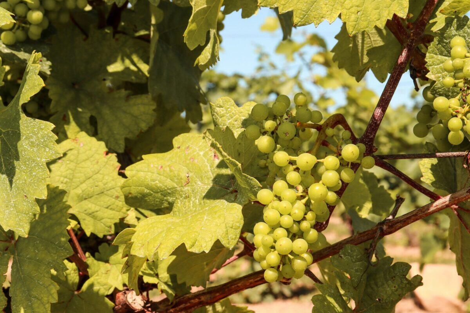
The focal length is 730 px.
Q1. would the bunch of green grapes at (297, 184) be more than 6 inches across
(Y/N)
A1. N

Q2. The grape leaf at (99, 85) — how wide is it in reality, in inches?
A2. ~4.1 inches

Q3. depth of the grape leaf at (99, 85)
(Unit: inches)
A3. ~28.0 inches

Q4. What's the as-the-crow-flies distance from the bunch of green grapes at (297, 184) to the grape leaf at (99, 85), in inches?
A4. ~10.9 inches

